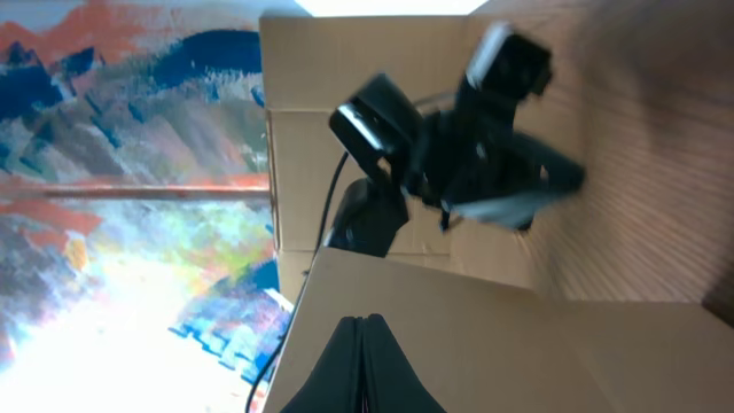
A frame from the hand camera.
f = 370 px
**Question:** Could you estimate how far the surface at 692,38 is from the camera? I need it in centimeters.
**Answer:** The camera is 23.1cm from the surface at 692,38.

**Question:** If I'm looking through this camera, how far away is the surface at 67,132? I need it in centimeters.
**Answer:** 99.7cm.

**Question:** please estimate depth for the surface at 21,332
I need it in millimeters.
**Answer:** Close to 1225mm.

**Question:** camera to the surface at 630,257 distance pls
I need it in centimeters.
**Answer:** About 28.4cm from the camera.

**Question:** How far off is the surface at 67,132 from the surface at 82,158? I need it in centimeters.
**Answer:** Close to 7.6cm.

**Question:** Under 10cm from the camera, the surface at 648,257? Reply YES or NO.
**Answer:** NO

